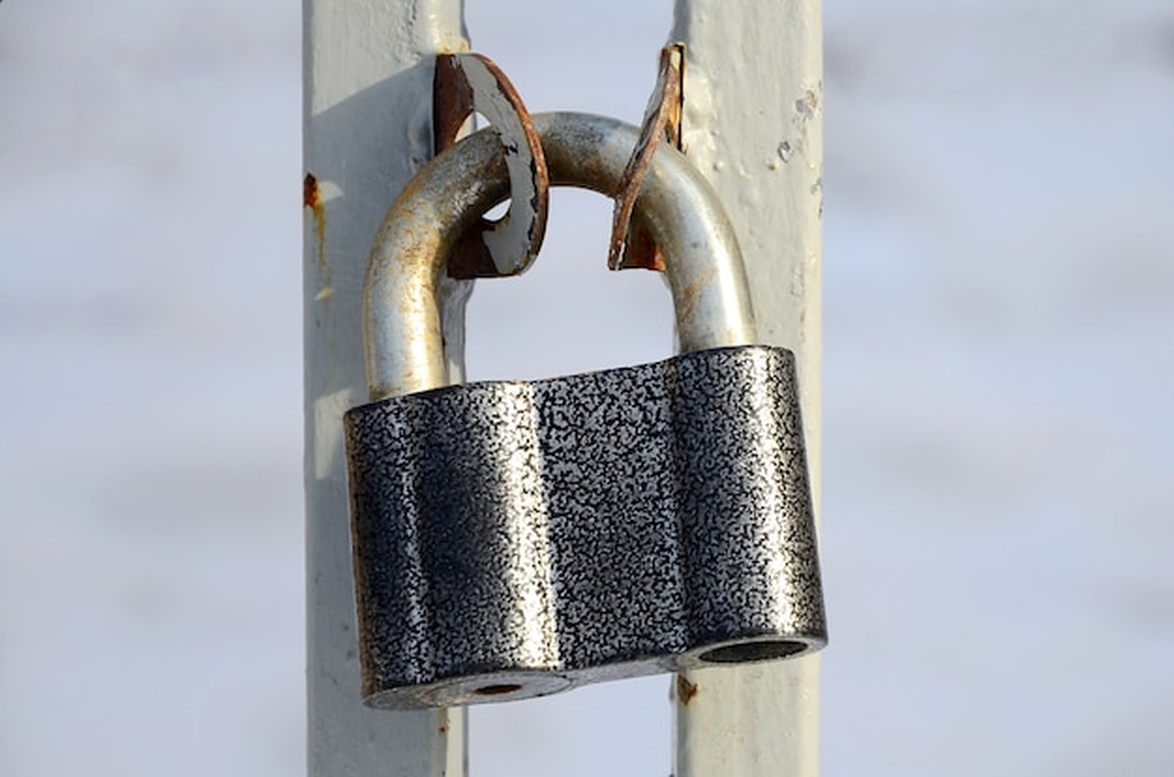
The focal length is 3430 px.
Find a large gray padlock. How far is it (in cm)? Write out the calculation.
Location: (571, 464)
Edge pixels: (554, 115), (582, 684)
Span in the image = √((582 - 554)² + (684 - 115)²) = 570 px
Real span ≈ 9.4 cm
Distance = focal length · real span / span in the image = 3430 · 9.4 / 570 = 56.6 cm
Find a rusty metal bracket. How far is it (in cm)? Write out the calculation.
Location: (640, 162)
Edge pixels: (623, 269), (676, 44)
Span in the image = √((676 - 623)² + (269 - 44)²) = 231 px
Real span ≈ 3.9 cm
Distance = focal length · real span / span in the image = 3430 · 3.9 / 231 = 57.9 cm
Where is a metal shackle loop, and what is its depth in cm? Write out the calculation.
Location: (488, 184)
Edge pixels: (368, 271), (728, 218)
Span in the image = √((728 - 368)² + (271 - 218)²) = 364 px
Real span ≈ 6.2 cm
Distance = focal length · real span / span in the image = 3430 · 6.2 / 364 = 58.4 cm
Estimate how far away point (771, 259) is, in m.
0.622
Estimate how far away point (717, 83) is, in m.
0.625
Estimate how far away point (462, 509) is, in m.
0.561
